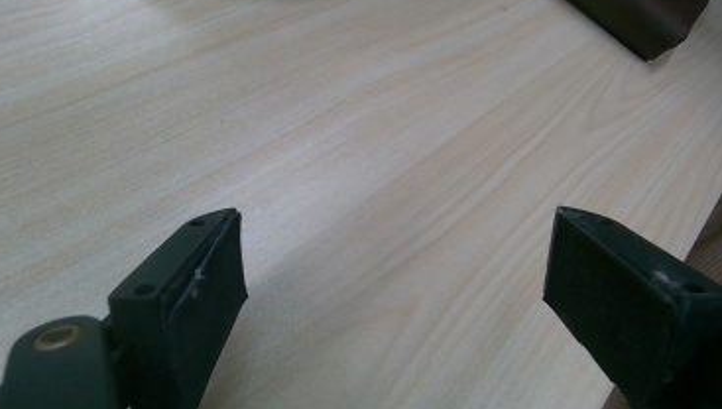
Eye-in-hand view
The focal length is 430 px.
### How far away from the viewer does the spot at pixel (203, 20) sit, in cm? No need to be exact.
17cm.

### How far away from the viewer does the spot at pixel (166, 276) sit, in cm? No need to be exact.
7cm.

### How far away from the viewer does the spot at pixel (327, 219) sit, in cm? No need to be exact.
15cm.

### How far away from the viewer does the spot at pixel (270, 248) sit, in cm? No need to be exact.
14cm.

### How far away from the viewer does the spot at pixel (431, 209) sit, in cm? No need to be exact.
16cm.

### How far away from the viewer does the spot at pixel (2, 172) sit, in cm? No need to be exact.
12cm.

